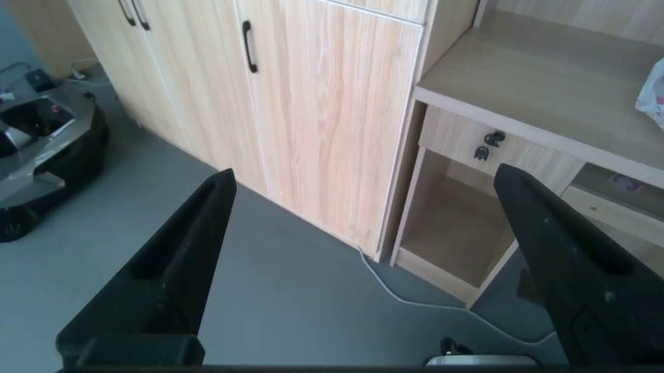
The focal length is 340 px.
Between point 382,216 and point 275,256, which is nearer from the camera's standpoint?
point 382,216

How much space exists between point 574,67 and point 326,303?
0.821m

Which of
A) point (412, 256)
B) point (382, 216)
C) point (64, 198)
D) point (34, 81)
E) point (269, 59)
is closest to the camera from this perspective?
point (269, 59)

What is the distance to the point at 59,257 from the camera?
1.079 meters

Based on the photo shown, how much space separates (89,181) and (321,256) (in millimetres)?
906

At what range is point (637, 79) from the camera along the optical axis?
2.069 feet

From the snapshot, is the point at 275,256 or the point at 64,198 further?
the point at 64,198

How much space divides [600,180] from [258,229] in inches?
36.15

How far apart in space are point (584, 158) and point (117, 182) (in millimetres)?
1388

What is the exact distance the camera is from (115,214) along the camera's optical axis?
1176 mm

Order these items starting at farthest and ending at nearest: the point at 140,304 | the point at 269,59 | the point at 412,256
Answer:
the point at 412,256
the point at 269,59
the point at 140,304

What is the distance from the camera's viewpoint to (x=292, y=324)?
962 millimetres

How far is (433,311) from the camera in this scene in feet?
3.227

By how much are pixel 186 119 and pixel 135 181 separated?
346 mm

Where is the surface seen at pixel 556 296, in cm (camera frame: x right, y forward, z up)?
(6.3, 9.4, -2.9)

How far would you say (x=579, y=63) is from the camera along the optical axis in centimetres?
66.4

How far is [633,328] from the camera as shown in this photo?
7.0 cm

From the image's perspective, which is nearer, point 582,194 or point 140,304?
point 140,304

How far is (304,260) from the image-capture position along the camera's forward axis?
108.5 cm

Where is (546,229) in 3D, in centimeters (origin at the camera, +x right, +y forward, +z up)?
(6.4, 10.0, -1.1)

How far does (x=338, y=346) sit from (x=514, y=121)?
2.316 feet

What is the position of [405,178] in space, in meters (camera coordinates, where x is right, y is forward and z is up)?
(0.181, 0.815, 0.035)

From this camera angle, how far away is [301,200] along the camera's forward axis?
3.436 ft
